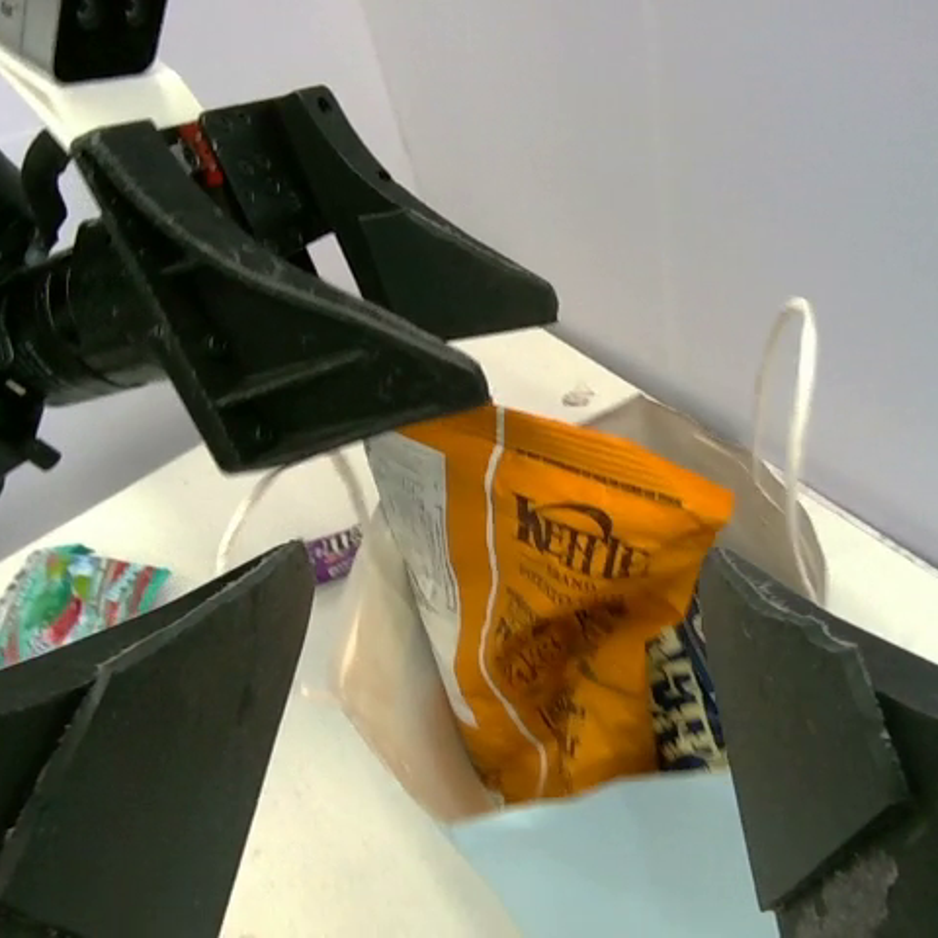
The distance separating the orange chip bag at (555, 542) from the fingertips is 107 mm.
